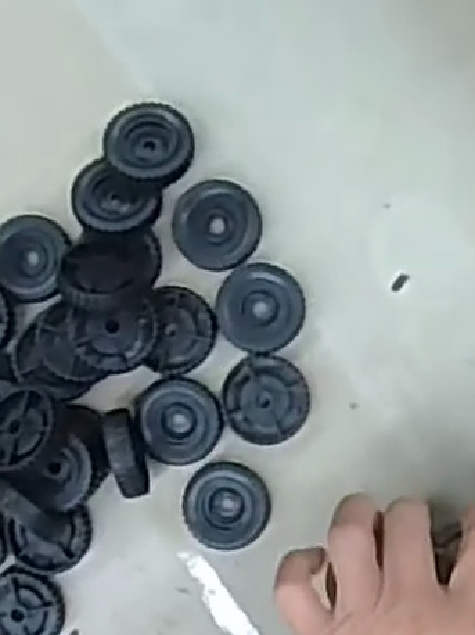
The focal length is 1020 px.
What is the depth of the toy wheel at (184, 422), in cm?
52.1
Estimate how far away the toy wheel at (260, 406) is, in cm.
51.5
